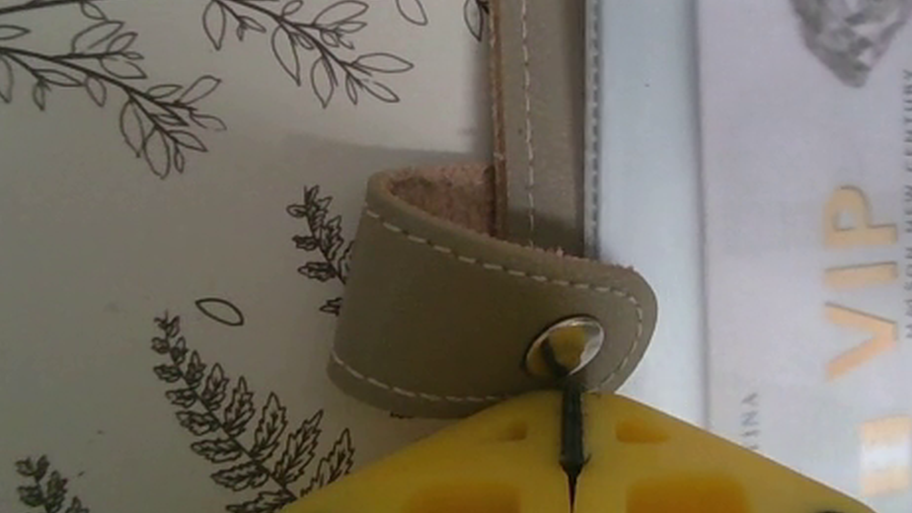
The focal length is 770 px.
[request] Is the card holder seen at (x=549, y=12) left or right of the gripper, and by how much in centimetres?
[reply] 0.3 centimeters left
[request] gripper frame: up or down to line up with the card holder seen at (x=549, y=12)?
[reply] up
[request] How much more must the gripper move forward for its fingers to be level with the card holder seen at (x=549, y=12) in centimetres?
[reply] approx. 2.4 centimeters
